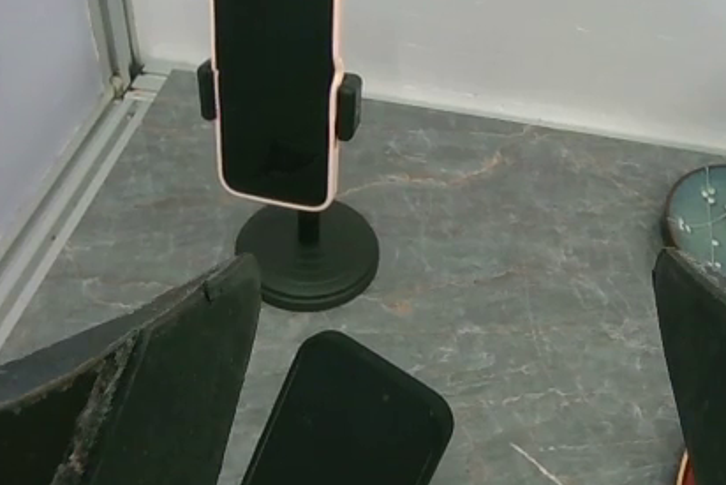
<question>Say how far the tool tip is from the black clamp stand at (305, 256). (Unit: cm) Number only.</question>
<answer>40.3</answer>
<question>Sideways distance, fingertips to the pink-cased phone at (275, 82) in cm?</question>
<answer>10.7 left</answer>
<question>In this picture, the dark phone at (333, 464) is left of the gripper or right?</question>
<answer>left</answer>
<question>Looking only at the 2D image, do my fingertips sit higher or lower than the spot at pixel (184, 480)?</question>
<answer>higher</answer>
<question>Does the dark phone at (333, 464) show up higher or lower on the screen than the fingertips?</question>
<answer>lower</answer>
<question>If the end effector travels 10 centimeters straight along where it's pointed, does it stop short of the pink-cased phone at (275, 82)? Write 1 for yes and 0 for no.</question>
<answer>1</answer>
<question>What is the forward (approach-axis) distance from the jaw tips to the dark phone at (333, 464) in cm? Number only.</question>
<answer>1.4</answer>
